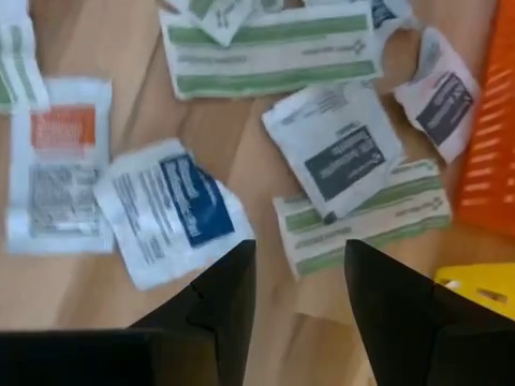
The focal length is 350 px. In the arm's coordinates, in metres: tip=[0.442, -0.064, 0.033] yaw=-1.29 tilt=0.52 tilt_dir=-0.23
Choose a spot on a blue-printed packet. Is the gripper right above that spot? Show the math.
Blue-printed packet: pixel (170, 209)
Where the gripper would land: (273, 244)
Offset right in the image: about -0.042 m
Offset up in the image: about 0.013 m
Image right, in the arm's axes = (cos(yaw), sin(yaw)) = (cos(-1.29), sin(-1.29)) = (0.277, -0.961)
Image up, in the arm's axes = (-sin(yaw), cos(yaw)) = (0.961, 0.277)
Move = offset right * image right + offset up * image up = -0.042 * (0.277, -0.961) + 0.013 * (0.961, 0.277) = (0.001, 0.044) m
Goal = tip + move = (0.442, -0.064) + (0.001, 0.044) = (0.443, -0.020) m
Distance to move = sqrt(0.001^2 + 0.044^2) = 0.044 m
Lined up (within 0.02 m)? 0.044 >= 0.02, so no
